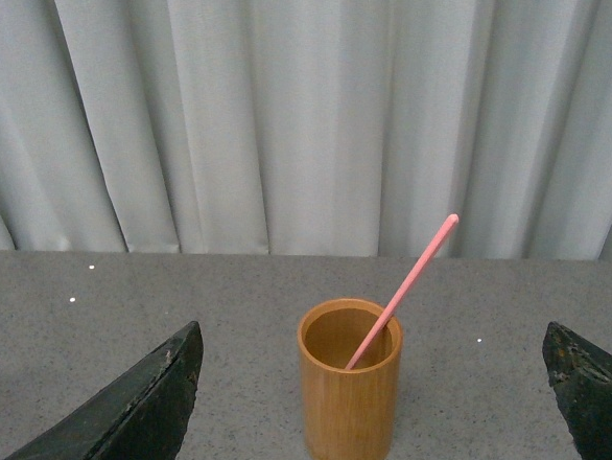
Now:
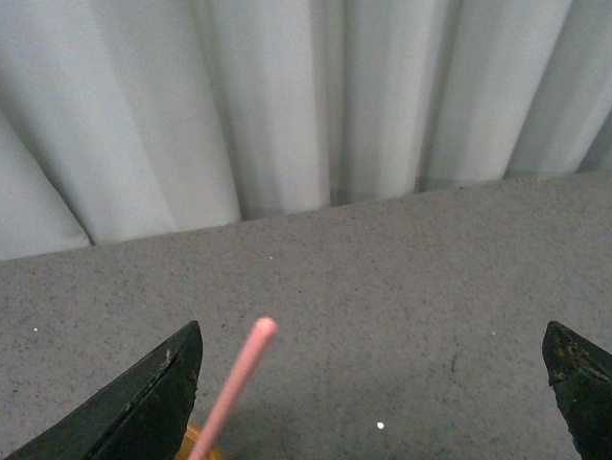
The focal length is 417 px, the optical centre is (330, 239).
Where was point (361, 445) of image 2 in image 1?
[469, 405]
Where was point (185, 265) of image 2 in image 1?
[337, 274]
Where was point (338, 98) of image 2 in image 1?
[466, 177]
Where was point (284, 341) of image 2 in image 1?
[409, 331]
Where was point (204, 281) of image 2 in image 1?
[350, 286]
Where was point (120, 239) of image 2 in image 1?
[289, 255]
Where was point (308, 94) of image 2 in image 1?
[448, 166]
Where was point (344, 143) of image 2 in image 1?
[464, 213]
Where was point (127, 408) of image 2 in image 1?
on the gripper
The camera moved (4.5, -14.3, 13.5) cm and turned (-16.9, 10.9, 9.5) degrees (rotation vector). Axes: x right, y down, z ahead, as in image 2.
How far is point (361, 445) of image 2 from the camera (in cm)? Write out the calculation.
In image 1: (469, 405)
Lens distortion: small
Corrected for the turn = (469, 405) rotated by (16.9, -10.9, -9.5) degrees = (392, 254)
Parallax in y = 254 - 445 = -191 px
Pixels from centre = 254 - 239 = 15 px
Depth = (focal length * move down - pixels from centre * move ahead) / parallax = (417 * (-14.3) - 15 * 13.5) / (-191) = (-5963.1 - 202.5) / (-191) = -6165.6 / (-191) = 32.3 cm
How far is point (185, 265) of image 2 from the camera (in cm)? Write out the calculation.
In image 1: (337, 274)
Lens distortion: small
Corrected for the turn = (337, 274) rotated by (16.9, -10.9, -9.5) degrees = (251, 154)
Parallax in y = 154 - 265 = -111 px
Pixels from centre = 154 - 239 = -85 px
Depth = (focal length * move down - pixels from centre * move ahead) / parallax = (417 * (-14.3) - (-85) * 13.5) / (-111) = (-5963.1 - (-1147.5)) / (-111) = -4815.6 / (-111) = 43.4 cm
